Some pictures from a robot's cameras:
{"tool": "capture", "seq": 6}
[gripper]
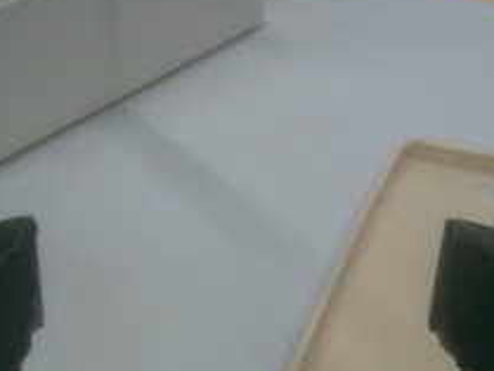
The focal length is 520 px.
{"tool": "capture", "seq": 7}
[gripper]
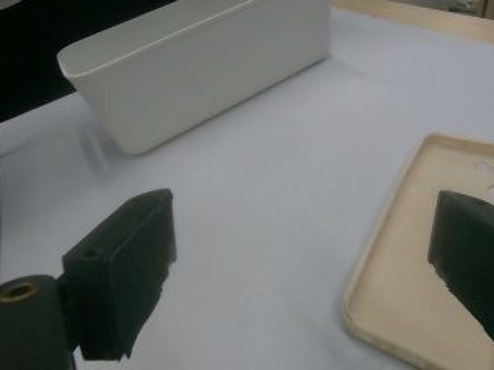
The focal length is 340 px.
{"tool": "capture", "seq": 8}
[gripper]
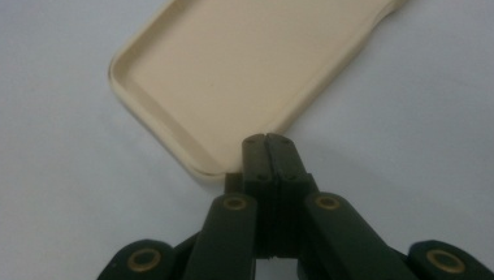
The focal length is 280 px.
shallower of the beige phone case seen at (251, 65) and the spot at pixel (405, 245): spot at pixel (405, 245)
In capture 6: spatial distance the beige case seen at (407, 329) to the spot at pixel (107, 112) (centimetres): 24.2
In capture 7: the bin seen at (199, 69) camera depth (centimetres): 31.9
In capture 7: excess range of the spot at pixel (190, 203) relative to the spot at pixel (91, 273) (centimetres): 21.4
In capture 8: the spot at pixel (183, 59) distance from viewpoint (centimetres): 13.7
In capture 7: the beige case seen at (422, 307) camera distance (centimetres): 17.5
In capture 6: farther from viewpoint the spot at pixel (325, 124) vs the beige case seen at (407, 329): spot at pixel (325, 124)
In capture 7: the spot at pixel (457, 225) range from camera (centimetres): 8.3
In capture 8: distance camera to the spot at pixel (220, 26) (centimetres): 13.8
